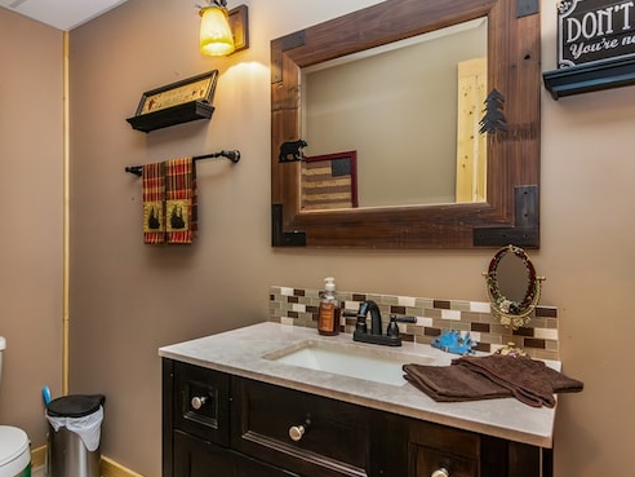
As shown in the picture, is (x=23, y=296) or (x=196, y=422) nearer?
(x=196, y=422)

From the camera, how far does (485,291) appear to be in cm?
124

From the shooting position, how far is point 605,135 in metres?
1.10

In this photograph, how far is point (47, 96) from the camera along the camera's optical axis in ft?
7.93

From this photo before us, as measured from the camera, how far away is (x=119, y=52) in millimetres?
2241

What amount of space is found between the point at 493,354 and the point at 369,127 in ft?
2.77

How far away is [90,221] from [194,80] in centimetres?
107

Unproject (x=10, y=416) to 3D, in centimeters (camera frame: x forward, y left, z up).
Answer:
(222, 166, -97)

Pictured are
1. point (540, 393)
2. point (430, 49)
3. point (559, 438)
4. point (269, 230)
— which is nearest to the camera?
point (540, 393)

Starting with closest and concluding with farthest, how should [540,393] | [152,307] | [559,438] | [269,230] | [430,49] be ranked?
1. [540,393]
2. [559,438]
3. [430,49]
4. [269,230]
5. [152,307]

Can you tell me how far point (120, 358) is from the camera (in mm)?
2208

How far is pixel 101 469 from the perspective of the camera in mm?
2220

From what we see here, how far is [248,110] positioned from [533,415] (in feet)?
4.80

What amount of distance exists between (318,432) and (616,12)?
1.24 meters

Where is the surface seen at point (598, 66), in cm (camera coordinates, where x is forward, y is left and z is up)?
(105, -68, 42)

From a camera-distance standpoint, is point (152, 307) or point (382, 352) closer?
point (382, 352)

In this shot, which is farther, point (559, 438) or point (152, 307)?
point (152, 307)

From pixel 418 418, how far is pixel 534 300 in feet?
1.68

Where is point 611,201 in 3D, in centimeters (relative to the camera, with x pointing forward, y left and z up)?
(110, -75, 9)

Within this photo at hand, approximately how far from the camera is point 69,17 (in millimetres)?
2348

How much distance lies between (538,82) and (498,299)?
60 centimetres

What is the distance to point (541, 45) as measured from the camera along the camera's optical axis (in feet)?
3.85

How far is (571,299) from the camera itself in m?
1.14
